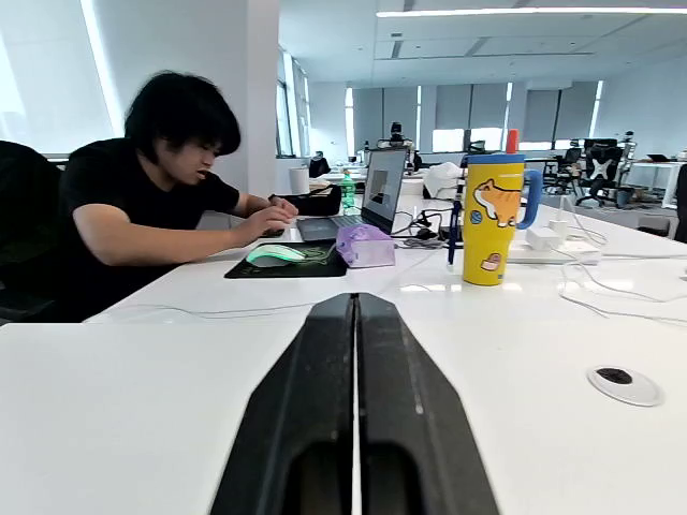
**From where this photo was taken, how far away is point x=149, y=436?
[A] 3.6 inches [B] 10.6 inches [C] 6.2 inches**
B

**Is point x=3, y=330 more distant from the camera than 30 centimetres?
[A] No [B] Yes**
B

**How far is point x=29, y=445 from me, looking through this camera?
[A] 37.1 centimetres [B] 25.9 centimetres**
B

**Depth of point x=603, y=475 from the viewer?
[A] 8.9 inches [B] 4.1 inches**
A

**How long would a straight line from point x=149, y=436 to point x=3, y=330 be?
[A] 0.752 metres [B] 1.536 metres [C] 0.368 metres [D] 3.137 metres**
C

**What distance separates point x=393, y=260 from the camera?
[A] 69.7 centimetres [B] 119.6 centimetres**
A

